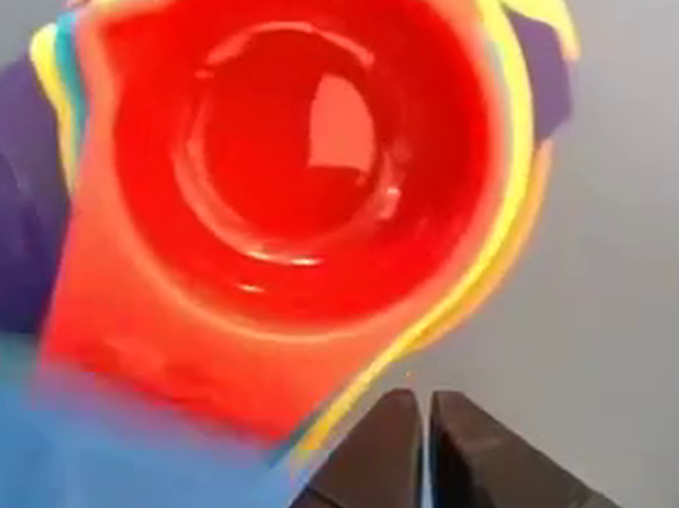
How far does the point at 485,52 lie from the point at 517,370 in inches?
4.29

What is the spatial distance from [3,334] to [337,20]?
78 mm

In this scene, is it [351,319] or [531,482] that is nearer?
[531,482]

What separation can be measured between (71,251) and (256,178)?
0.110 ft

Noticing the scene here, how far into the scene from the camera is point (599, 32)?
207 millimetres

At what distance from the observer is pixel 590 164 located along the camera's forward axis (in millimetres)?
211

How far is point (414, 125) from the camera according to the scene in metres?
0.140

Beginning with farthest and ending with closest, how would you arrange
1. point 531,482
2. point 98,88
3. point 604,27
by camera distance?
1. point 604,27
2. point 98,88
3. point 531,482

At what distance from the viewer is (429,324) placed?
0.450 ft

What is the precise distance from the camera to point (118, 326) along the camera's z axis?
133 millimetres

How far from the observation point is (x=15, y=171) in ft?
0.447

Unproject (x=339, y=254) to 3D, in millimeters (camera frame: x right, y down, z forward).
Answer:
(0, 0, 144)

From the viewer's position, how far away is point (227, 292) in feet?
0.450

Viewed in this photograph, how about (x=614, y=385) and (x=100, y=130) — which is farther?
(x=614, y=385)

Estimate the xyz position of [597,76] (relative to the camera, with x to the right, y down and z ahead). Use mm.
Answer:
(67, -46, 208)

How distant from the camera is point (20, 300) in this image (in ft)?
0.452

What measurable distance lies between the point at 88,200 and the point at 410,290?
5.4 cm

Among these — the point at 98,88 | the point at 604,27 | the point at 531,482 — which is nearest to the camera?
the point at 531,482

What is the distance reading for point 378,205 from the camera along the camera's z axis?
145mm

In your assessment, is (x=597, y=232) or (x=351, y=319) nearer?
(x=351, y=319)

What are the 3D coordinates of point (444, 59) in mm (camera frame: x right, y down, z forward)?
(17, -32, 133)

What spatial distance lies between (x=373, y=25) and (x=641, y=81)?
0.345 feet

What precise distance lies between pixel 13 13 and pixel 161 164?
3.41 inches
